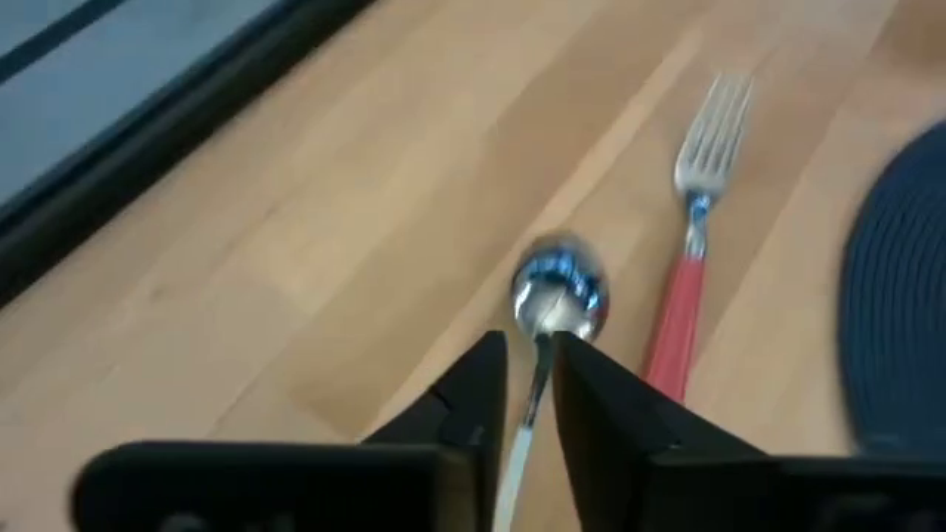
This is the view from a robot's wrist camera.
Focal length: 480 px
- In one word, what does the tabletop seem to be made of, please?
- Wood
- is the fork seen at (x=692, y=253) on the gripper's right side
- Yes
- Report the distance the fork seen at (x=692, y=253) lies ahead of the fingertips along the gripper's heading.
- 12.1 centimetres
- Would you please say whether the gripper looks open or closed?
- Nearly closed, with a narrow gap
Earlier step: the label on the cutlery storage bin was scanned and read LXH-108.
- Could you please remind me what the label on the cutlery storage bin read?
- LXH-108
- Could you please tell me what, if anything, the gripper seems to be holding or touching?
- Possibly the spoon, between its fingers
